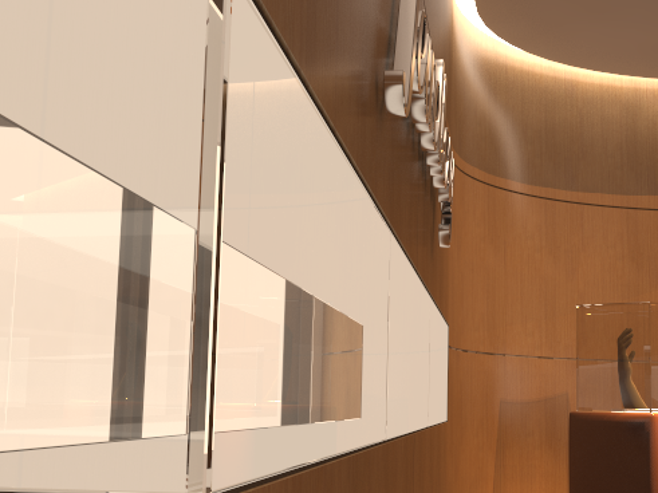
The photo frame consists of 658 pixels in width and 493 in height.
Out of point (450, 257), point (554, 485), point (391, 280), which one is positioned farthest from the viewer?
point (554, 485)

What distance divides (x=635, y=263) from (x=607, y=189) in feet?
1.40

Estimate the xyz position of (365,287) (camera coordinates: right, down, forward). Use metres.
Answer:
(0.06, 0.06, 1.87)

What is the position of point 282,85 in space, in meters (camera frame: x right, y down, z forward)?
(-0.04, -0.15, 1.14)

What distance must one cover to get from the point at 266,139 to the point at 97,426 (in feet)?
1.03

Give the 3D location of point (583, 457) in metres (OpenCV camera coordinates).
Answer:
(1.17, 0.97, 5.45)

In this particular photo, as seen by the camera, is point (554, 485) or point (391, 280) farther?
point (554, 485)

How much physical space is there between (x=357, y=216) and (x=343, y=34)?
31 centimetres

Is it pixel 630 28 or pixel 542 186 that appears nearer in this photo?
pixel 630 28

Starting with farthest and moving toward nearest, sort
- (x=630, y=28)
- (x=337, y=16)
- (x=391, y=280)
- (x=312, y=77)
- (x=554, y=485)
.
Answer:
(x=554, y=485)
(x=630, y=28)
(x=391, y=280)
(x=337, y=16)
(x=312, y=77)

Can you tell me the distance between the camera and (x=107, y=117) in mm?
902

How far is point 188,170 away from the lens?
2.91 ft

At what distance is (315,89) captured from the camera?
131 cm

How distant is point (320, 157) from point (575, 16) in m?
4.33

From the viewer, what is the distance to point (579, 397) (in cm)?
555

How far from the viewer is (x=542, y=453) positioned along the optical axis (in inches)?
236

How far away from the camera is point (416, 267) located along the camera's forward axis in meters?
2.97

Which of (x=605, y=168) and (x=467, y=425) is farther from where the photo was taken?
(x=605, y=168)

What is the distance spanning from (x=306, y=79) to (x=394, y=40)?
109 cm

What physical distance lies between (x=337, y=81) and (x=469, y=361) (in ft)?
13.7

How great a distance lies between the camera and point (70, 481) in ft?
2.85

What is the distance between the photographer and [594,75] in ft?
21.1

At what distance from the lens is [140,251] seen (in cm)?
88
